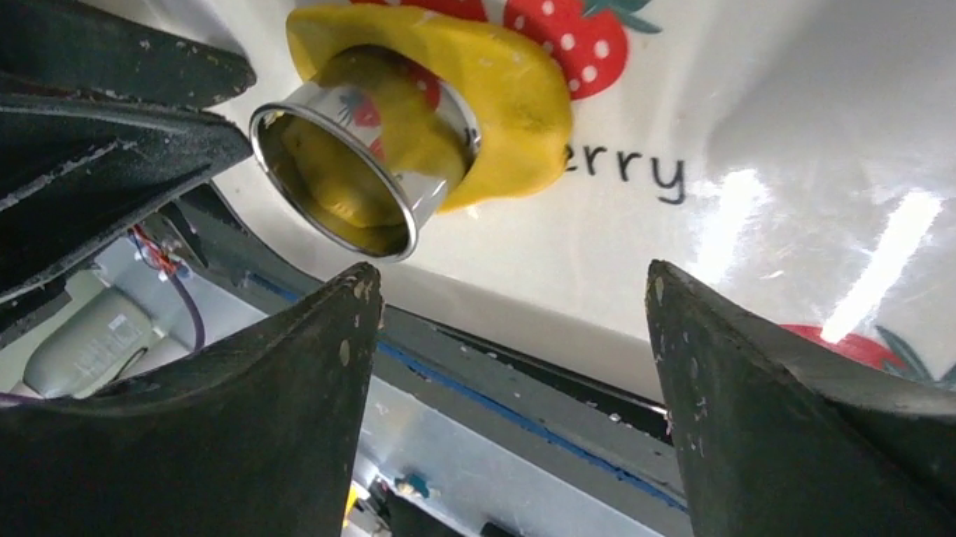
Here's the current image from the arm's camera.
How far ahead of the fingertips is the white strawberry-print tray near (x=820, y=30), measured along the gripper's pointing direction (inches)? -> 0.5 inches
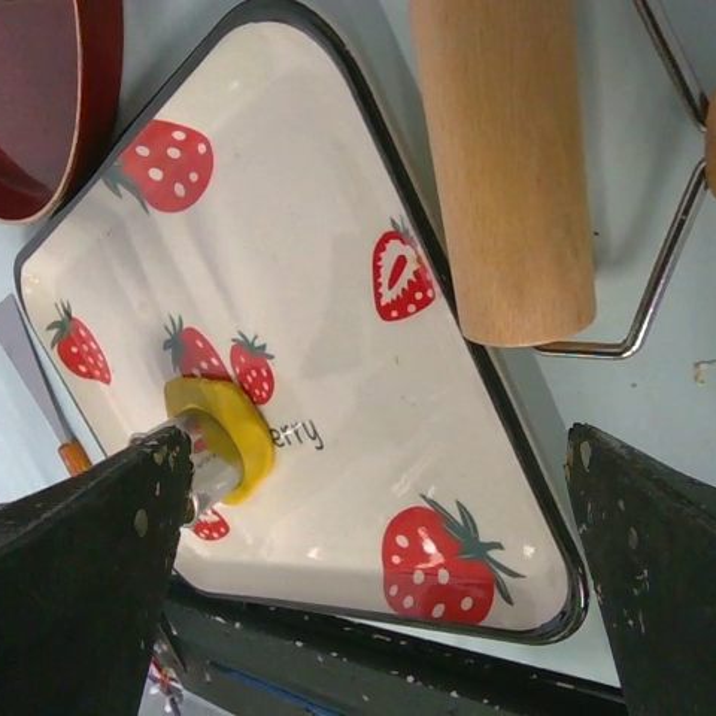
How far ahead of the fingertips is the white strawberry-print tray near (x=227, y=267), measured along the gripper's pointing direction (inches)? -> 5.7 inches
